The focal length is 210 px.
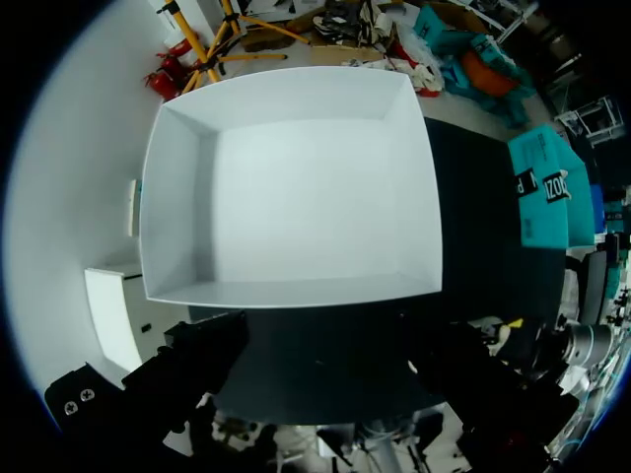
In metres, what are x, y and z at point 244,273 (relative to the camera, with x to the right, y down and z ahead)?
(-0.134, 0.055, 0.343)

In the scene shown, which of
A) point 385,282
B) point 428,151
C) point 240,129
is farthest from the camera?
point 240,129

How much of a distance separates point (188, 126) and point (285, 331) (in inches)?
16.58

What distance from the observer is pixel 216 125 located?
31.4 centimetres

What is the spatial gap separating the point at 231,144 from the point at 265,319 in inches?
13.10

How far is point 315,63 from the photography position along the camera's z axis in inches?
43.23

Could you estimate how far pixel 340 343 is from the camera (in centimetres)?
34.6

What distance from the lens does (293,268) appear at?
0.344m

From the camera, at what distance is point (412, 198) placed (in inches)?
10.52

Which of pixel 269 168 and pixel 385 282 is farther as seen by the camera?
pixel 269 168

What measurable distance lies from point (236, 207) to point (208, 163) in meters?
0.114

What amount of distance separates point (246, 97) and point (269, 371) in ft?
1.602

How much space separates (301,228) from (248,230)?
9.1 centimetres

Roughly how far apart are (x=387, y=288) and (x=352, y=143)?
25.5cm

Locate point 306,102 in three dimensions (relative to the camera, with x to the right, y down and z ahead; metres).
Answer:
(-0.024, -0.227, 0.286)

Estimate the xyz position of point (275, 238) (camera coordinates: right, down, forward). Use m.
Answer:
(-0.076, -0.005, 0.343)

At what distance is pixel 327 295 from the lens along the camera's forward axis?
24.0 cm

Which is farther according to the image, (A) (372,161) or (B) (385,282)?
(A) (372,161)

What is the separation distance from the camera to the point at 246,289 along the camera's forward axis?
0.937ft

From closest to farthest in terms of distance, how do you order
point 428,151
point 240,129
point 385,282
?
1. point 428,151
2. point 385,282
3. point 240,129

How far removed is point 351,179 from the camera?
343mm

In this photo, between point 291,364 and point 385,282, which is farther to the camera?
point 291,364

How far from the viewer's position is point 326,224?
0.343 m
